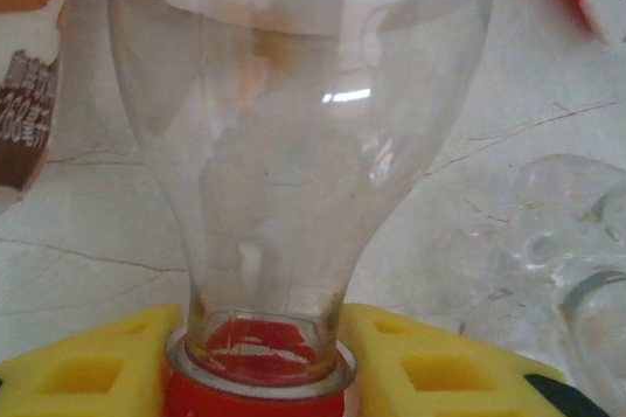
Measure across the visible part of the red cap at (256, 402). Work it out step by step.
Physical size ≈ 2.9 cm
Opposite edges: (165, 402), (343, 402)
Size in the image = 343 - 165 = 178 px
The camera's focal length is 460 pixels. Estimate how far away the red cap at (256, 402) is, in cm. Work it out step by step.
Distance from the camera = focal length · physical size / size in the image = 460 · 2.9 / 178 = 7.5 cm
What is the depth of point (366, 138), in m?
0.076
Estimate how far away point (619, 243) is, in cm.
8.6
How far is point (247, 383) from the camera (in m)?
0.069
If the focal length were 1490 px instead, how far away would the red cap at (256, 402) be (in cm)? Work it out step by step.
Distance from the camera = focal length · physical size / size in the image = 1490 · 2.9 / 178 = 24.3 cm
